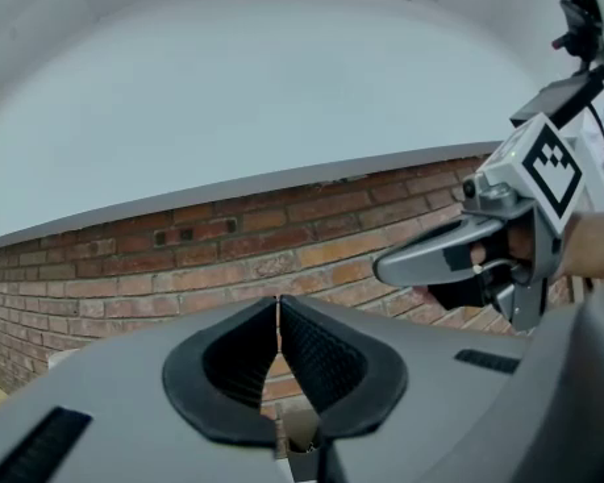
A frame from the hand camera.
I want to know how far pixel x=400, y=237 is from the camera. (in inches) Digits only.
20.3
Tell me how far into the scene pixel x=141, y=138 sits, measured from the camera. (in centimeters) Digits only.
33.0
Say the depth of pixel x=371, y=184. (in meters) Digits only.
0.534
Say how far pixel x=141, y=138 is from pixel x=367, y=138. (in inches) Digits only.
20.9
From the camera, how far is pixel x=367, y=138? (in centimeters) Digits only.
40.0
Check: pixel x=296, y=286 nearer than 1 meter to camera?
yes
